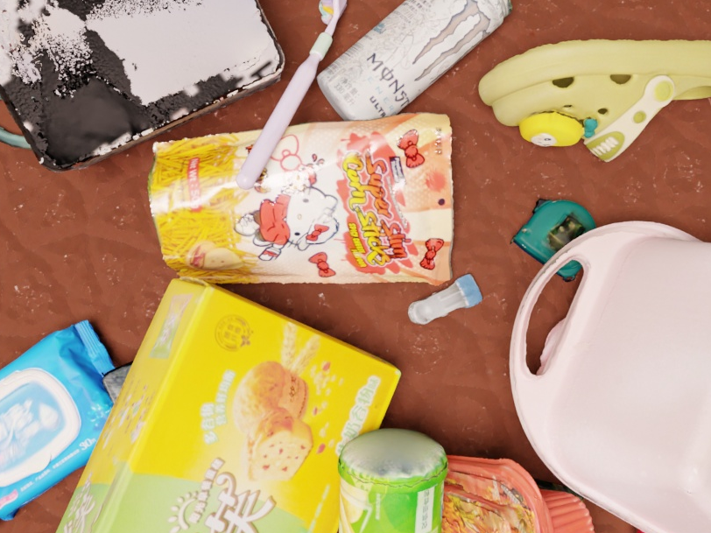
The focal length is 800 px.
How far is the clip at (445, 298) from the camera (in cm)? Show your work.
Opposite edges: (410, 321), (477, 284)
Actual size ≈ 5.8 cm
Size in the image = sqrt((477 - 410)^2 + (321 - 284)^2) = 77 px
Distance from the camera = focal length * actual size / size in the image = 800 * 5.8 / 77 = 60.3 cm
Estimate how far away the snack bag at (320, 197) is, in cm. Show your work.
Opposite edges: (148, 197), (453, 197)
Actual size ≈ 22.0 cm
Size in the image = 453 - 148 = 305 px
Distance from the camera = focal length * actual size / size in the image = 800 * 22.0 / 305 = 57.7 cm
